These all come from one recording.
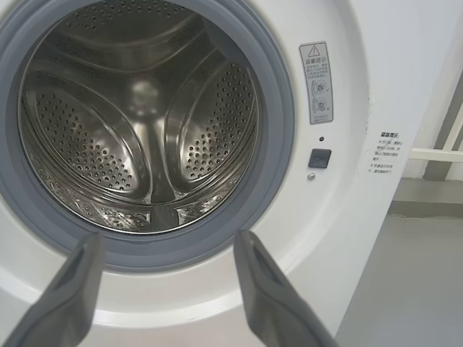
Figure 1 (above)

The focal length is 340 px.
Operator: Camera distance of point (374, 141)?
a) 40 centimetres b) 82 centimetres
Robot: a) 40 centimetres
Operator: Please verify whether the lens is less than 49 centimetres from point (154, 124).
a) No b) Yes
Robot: a) No
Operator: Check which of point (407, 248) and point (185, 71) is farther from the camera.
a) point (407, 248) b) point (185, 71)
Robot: a) point (407, 248)
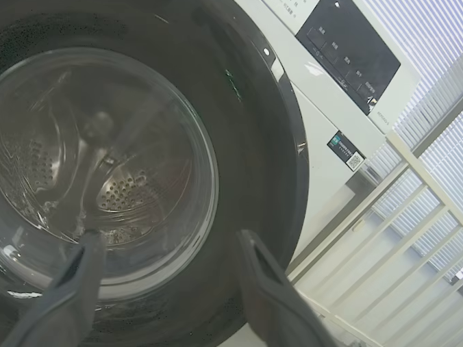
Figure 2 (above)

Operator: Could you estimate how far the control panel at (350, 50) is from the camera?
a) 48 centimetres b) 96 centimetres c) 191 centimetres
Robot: a) 48 centimetres
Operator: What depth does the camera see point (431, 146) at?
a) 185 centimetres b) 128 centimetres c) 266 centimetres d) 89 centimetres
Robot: a) 185 centimetres
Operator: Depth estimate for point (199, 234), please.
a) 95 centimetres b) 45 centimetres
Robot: b) 45 centimetres
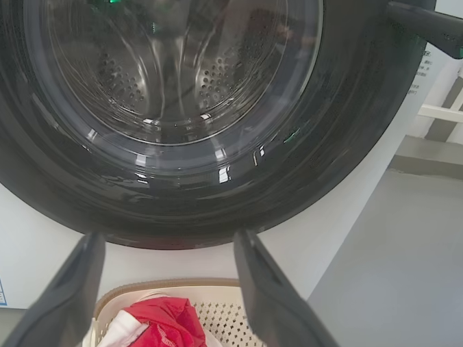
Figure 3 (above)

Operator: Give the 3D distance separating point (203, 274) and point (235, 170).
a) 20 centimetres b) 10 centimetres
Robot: a) 20 centimetres
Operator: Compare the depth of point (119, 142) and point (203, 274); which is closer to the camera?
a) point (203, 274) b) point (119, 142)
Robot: b) point (119, 142)
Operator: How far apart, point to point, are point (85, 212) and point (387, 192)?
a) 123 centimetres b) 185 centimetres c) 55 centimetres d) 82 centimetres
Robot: a) 123 centimetres
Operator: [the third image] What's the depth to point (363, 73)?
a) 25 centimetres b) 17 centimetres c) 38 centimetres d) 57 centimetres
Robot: c) 38 centimetres
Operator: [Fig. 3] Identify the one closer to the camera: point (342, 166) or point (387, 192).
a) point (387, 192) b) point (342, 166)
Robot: b) point (342, 166)
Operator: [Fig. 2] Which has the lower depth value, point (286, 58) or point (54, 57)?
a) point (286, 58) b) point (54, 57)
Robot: b) point (54, 57)
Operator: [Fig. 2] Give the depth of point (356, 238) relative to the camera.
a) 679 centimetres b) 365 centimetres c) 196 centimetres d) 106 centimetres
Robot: c) 196 centimetres
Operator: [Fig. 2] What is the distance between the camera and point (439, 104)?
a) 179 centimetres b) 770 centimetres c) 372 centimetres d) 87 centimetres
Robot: a) 179 centimetres
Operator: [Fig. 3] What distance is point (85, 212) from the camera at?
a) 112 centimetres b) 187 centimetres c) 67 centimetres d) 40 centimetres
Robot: d) 40 centimetres
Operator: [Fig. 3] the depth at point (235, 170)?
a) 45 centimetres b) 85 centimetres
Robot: a) 45 centimetres
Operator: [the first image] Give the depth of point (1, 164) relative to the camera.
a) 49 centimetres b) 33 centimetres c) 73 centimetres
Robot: b) 33 centimetres
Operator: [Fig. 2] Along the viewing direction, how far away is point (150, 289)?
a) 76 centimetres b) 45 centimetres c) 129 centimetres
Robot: b) 45 centimetres
